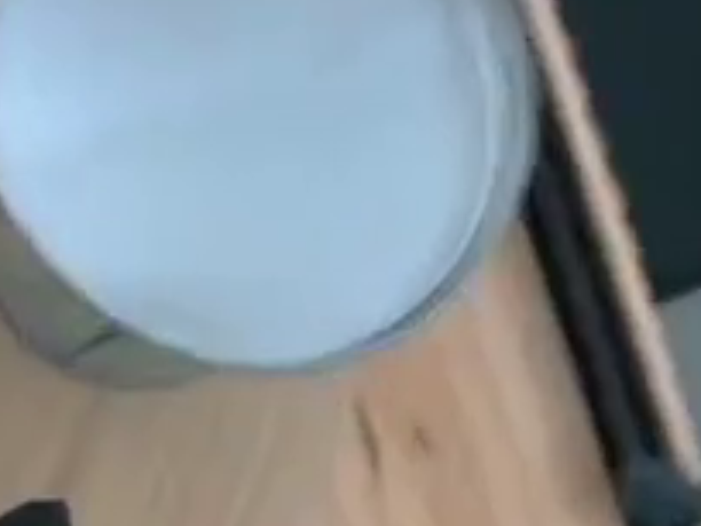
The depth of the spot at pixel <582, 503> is 41.0 cm.
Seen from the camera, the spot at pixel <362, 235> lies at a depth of 13.9 cm.
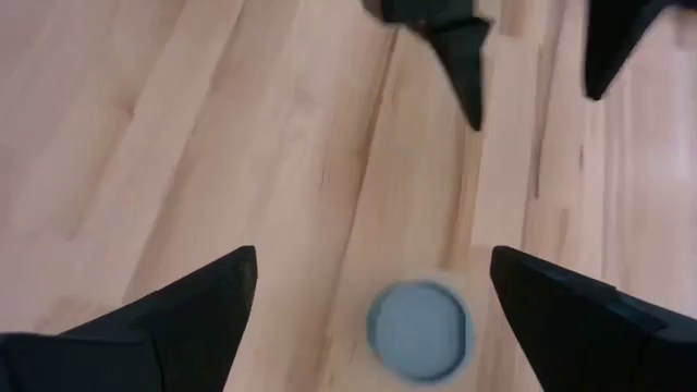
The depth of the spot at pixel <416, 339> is 22.7 cm.
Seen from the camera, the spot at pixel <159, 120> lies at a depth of 27.4 cm.
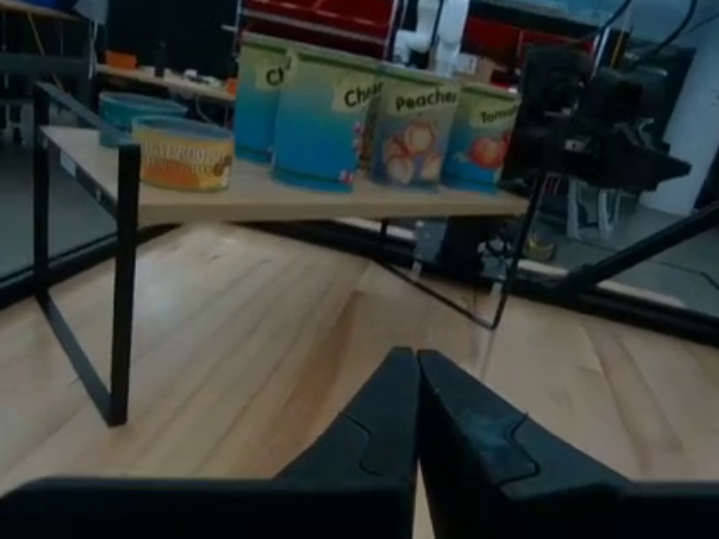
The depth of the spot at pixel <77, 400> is 36.4 cm.
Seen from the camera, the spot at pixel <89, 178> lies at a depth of 33.5 cm.
